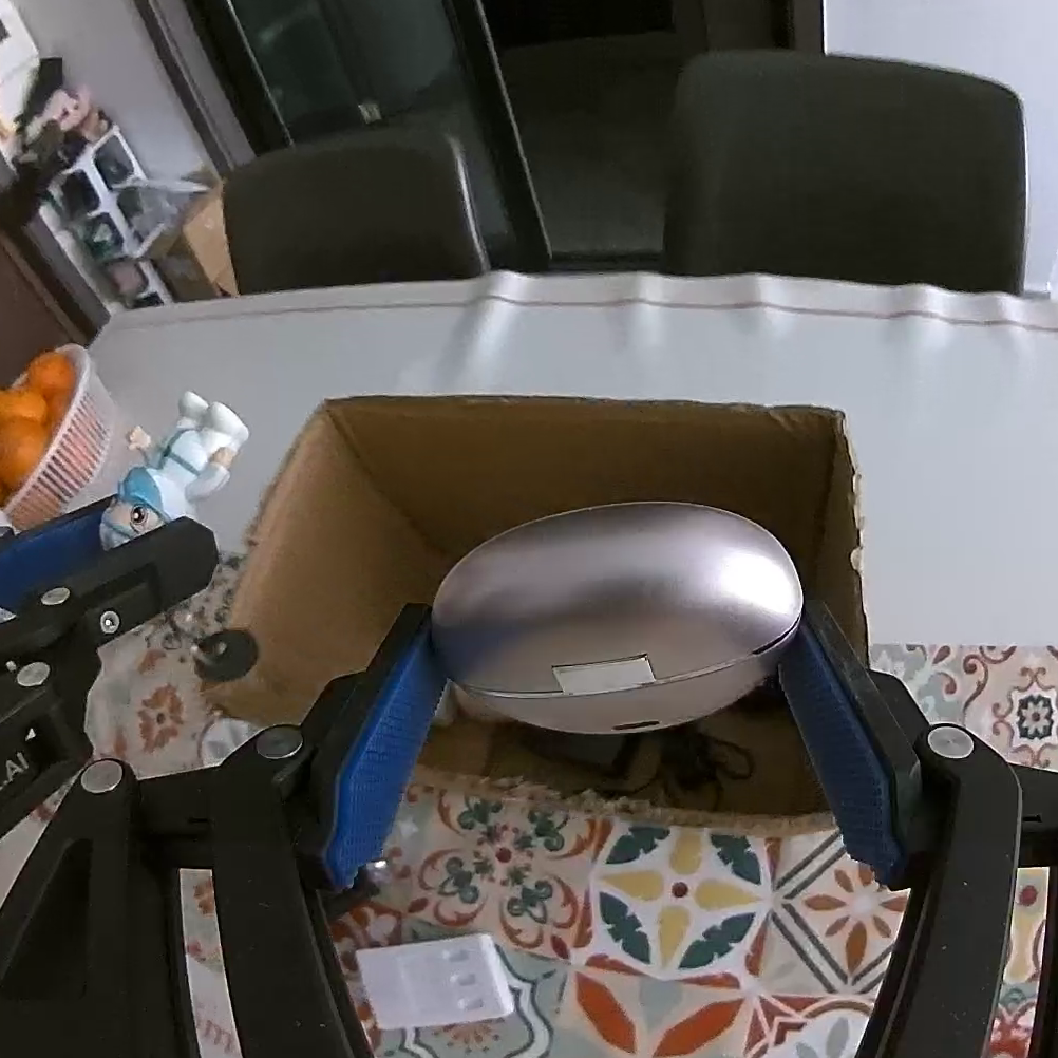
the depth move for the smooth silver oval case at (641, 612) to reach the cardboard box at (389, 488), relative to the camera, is farther
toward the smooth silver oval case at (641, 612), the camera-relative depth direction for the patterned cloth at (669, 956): closer
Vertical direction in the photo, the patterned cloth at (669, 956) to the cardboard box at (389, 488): up.
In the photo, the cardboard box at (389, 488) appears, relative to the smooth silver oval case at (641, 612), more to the left.
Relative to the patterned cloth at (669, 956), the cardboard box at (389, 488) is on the left in the image.
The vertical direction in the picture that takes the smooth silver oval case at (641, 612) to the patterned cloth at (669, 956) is down.
